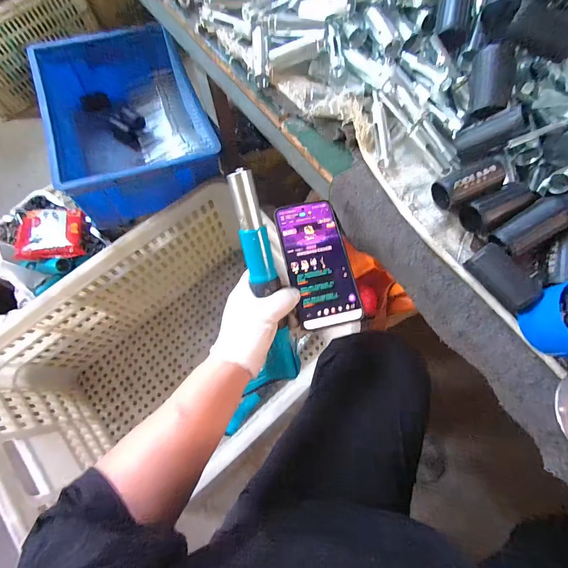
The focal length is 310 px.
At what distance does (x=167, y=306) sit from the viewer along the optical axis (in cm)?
93.9

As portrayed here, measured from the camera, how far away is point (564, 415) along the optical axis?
0.837ft

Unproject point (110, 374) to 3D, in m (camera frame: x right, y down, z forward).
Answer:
(-0.495, 0.258, 0.884)

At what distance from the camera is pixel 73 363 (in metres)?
0.85

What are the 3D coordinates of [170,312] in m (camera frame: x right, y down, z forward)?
(-0.344, 0.085, 0.936)

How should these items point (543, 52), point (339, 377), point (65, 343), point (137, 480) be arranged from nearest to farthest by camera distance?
point (137, 480), point (543, 52), point (339, 377), point (65, 343)

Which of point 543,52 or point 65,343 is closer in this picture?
point 543,52

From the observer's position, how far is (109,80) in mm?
779

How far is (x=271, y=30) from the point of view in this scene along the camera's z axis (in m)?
0.40

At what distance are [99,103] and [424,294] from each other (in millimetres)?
904

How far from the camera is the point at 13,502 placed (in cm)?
50.4

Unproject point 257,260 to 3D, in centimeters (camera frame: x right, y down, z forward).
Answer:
(-2.9, -2.6, 33.7)

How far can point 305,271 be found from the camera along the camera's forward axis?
0.38 m

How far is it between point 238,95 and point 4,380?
0.73 metres

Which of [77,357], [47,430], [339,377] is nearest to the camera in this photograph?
[339,377]

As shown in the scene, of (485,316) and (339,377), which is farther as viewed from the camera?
(339,377)

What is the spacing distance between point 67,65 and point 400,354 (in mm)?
943

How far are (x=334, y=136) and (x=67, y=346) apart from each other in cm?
77.8

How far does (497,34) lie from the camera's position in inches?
13.57

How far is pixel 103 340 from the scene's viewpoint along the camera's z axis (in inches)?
33.70

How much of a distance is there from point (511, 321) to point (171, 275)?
0.75 metres

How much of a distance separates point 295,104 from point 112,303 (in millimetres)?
642

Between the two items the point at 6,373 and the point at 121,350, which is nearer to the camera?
the point at 6,373
